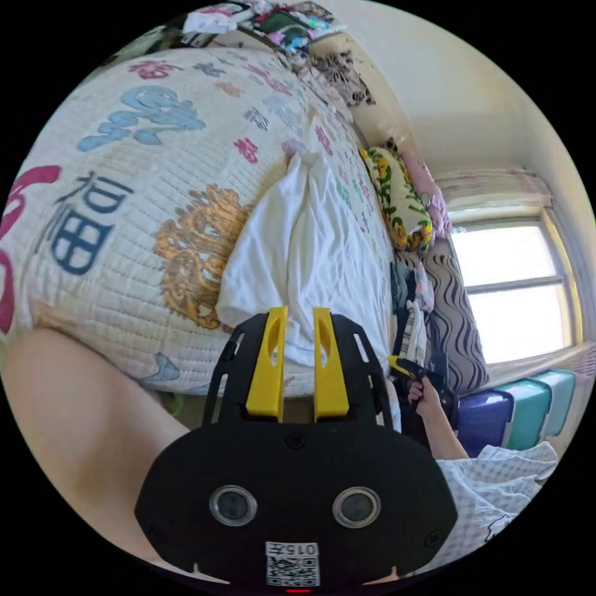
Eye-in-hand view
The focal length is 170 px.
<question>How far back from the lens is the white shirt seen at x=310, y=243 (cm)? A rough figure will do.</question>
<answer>Approx. 29 cm.</answer>
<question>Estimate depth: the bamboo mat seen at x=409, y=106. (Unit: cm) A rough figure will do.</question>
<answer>This photo doesn't show any bamboo mat.</answer>
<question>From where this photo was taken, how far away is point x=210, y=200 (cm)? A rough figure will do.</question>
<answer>Approx. 17 cm.</answer>
